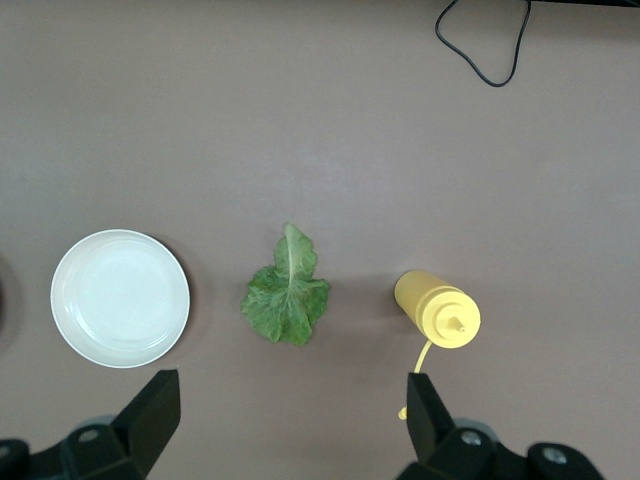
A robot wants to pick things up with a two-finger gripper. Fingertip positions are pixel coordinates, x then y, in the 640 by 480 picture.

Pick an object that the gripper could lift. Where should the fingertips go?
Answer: [[419, 344], [467, 284]]

